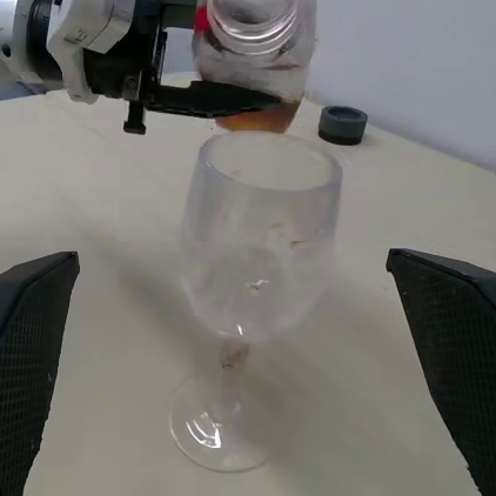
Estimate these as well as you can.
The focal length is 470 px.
width of the cap?
2.5 inches
